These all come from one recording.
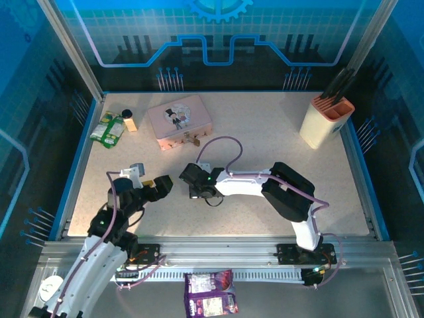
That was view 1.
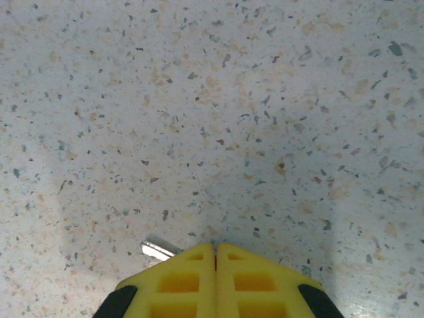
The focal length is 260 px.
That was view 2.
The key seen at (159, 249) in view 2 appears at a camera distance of 0.10 m.
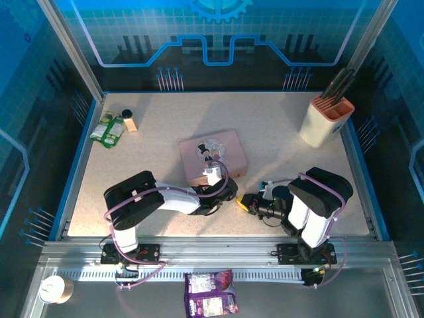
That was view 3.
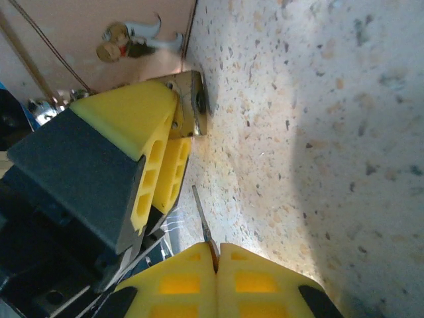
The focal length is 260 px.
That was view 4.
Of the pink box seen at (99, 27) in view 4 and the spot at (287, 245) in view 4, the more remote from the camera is the pink box seen at (99, 27) in view 4.
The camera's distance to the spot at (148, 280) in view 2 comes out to 0.07 m.
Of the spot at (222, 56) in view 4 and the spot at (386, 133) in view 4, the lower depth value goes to the spot at (386, 133) in view 4.
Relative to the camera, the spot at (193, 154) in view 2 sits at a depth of 0.10 m.
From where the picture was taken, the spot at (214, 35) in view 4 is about 0.10 m away.
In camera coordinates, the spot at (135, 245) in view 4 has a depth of 0.11 m.
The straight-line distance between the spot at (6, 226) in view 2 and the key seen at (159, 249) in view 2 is 0.08 m.
